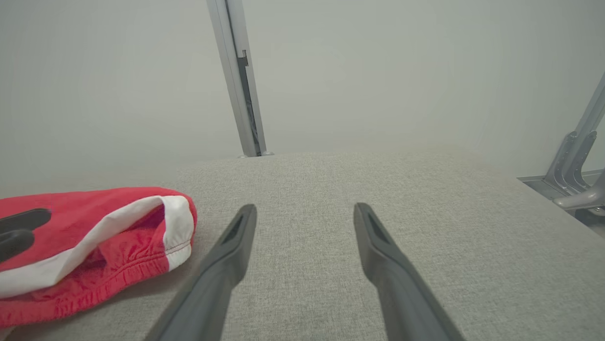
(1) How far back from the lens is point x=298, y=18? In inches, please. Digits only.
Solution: 22.3
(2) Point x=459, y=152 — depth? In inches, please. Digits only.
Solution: 14.6
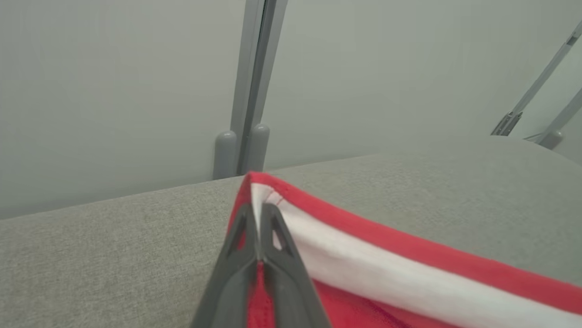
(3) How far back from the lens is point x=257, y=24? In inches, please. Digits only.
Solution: 17.3
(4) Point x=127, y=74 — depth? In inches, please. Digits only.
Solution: 14.6
